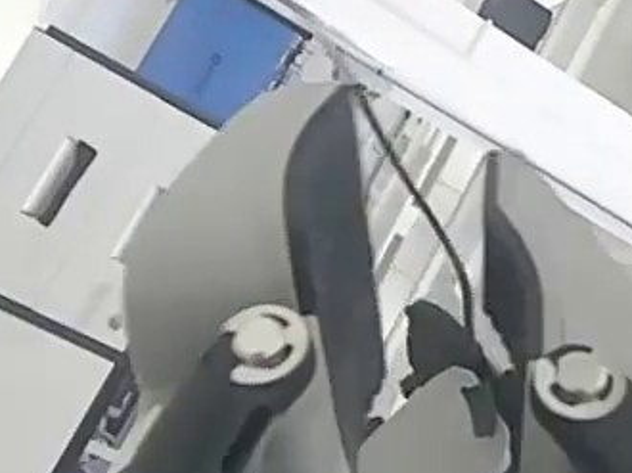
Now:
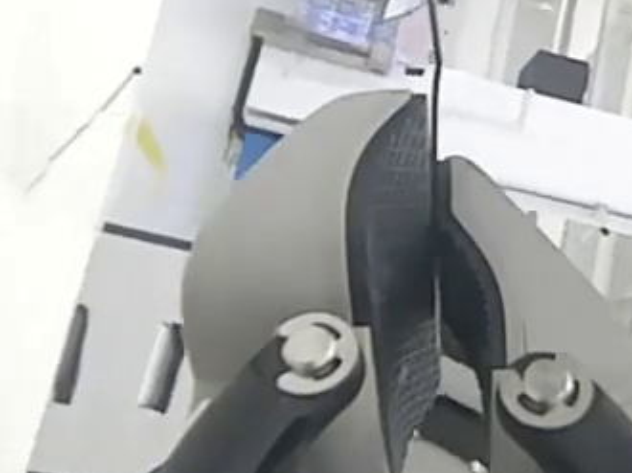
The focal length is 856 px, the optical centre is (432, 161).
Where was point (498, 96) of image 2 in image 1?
[456, 17]
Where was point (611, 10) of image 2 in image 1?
out of view
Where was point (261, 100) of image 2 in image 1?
out of view
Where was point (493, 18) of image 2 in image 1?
out of view
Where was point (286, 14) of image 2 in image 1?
out of view
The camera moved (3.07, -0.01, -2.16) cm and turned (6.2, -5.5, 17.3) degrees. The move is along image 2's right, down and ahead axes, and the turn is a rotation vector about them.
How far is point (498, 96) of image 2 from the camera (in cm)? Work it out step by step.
In image 1: (456, 17)
Lens distortion: small
With the camera's turn undone = (456, 17) rotated by (-6.2, 5.5, -17.3) degrees = (507, 96)
Shift in x = 507 − 498 = 9 px, too small to triangulate
Estimated depth ≈ 429.9 cm
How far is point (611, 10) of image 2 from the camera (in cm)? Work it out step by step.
In image 1: out of view, so can't triangulate
Estimated depth ≈ 602.4 cm
